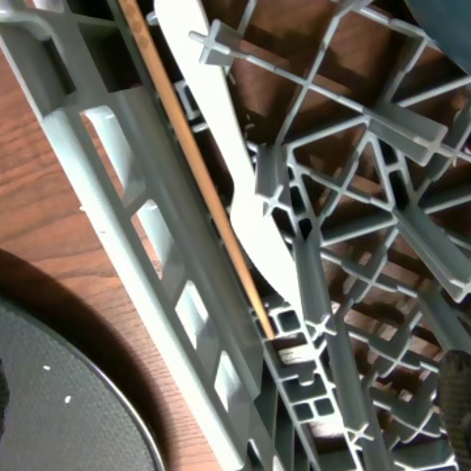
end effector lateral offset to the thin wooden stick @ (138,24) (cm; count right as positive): -4.0
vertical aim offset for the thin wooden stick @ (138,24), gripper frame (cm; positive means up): 7.8
